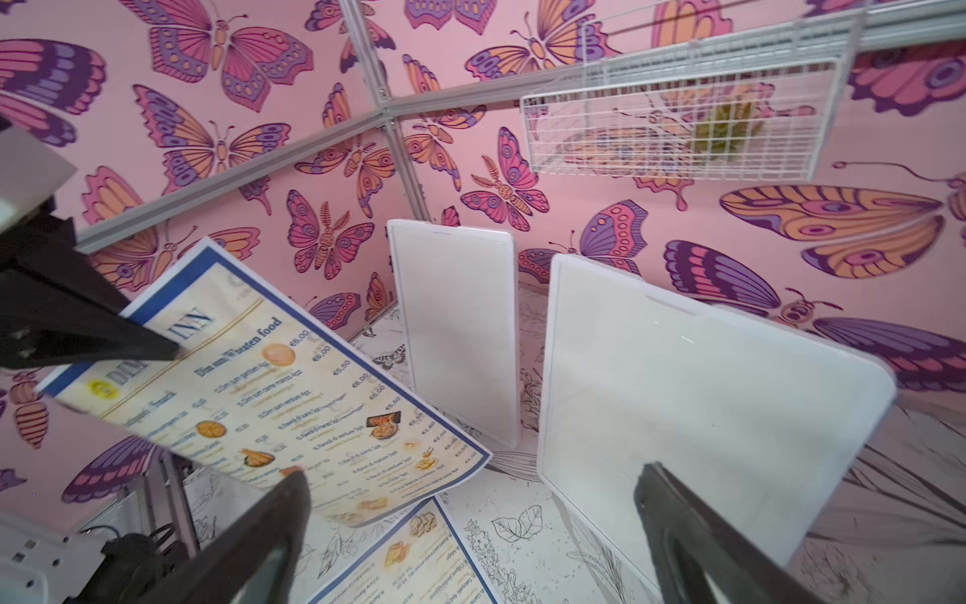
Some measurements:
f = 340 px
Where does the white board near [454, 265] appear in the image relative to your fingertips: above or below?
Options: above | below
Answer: above
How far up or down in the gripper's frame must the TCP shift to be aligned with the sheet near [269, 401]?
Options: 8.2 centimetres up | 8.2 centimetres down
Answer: 8.2 centimetres down
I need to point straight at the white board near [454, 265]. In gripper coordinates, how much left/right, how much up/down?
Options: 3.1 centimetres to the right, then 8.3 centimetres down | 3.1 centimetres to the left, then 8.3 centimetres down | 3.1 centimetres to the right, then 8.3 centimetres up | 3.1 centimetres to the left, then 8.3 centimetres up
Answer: 3.1 centimetres to the left, then 8.3 centimetres down
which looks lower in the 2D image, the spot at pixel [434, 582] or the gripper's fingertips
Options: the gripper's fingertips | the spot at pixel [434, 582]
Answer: the spot at pixel [434, 582]
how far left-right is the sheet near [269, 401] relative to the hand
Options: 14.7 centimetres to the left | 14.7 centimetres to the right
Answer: 14.7 centimetres to the left
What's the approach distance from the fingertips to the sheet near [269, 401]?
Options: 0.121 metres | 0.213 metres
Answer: 0.121 metres
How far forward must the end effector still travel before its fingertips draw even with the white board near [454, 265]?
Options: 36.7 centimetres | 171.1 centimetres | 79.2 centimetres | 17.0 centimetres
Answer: 36.7 centimetres
